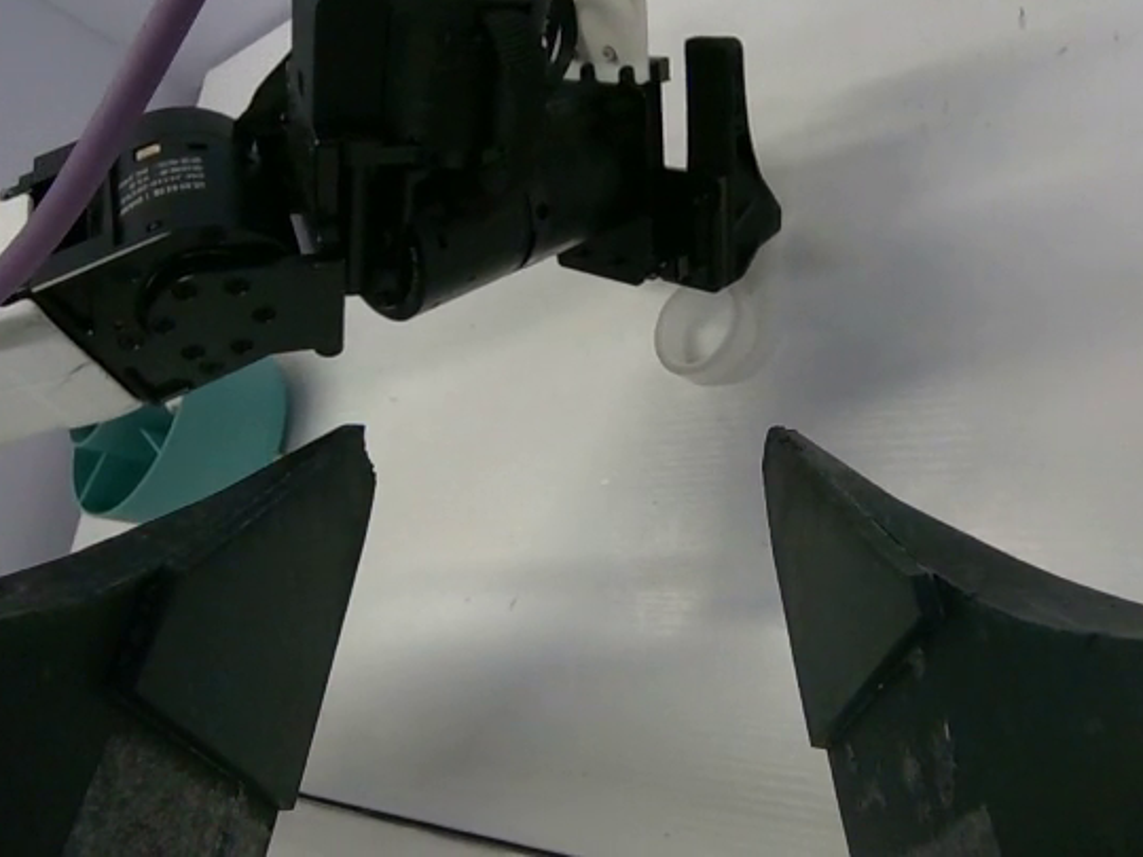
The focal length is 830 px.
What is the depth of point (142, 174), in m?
0.233
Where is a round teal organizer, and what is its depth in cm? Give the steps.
Pixel: (242, 411)
Opposite edges: (74, 489), (286, 410)
Size in pixels = √((286 − 74)² + (489 − 410)²) = 226 px
Real size ≈ 16.2 cm
Depth = focal length × real size / size in pixels = 830 × 16.2 / 226 = 59.5 cm
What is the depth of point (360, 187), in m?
0.237
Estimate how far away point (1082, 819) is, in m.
0.057
